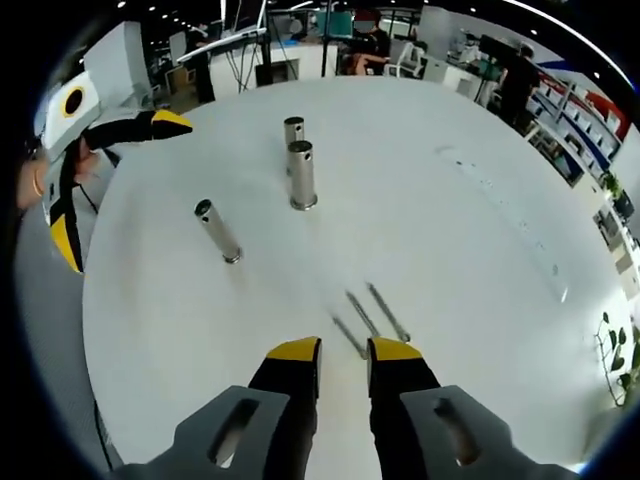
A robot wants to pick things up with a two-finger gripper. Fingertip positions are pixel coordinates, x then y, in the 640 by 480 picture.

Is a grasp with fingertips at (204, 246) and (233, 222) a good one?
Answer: Yes

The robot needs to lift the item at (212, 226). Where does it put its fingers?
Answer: [[202, 250], [237, 220]]

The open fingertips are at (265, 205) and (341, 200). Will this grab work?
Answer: No

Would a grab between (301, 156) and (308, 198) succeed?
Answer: Yes

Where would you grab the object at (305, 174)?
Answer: [[277, 178], [325, 174]]

